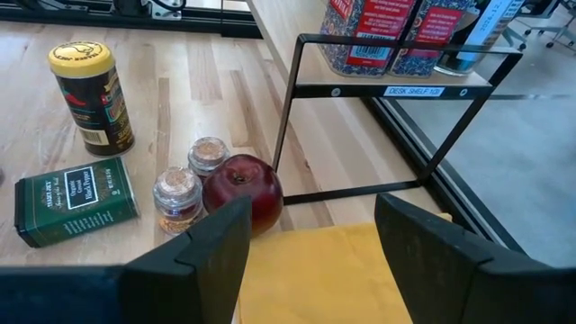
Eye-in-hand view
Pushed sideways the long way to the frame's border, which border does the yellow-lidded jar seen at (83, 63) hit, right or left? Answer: right
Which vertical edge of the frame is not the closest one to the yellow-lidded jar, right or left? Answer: right
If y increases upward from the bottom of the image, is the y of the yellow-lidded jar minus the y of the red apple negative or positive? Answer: positive
